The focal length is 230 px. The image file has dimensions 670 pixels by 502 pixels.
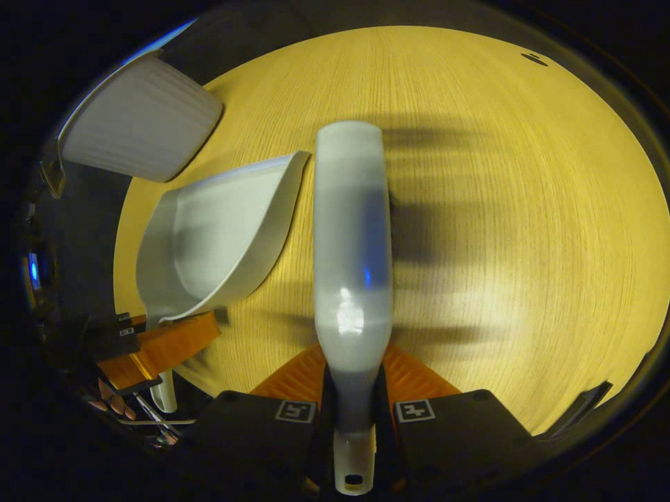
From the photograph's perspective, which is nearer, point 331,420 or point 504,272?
point 331,420

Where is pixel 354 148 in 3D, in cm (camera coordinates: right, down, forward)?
(0.8, -5.5, 9.5)

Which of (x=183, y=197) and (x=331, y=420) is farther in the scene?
(x=183, y=197)

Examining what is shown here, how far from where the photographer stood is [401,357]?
106mm

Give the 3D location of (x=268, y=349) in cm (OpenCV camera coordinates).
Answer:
(-5.7, 9.3, 16.3)

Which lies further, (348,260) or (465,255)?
(465,255)

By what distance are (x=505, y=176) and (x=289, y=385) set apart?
197mm

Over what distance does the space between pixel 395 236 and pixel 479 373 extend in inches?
5.03

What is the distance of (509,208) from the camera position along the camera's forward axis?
114 mm

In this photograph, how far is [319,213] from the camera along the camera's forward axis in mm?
97

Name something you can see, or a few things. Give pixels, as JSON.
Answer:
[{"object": "black clip", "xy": [585, 403]}]

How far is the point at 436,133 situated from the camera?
0.136 metres

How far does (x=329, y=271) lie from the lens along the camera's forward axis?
9.2 cm

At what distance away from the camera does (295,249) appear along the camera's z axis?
161 mm

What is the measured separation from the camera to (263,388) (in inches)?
3.12

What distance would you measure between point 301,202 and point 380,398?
0.150 m

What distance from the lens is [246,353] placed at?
171 millimetres

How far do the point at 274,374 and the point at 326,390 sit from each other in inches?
1.13
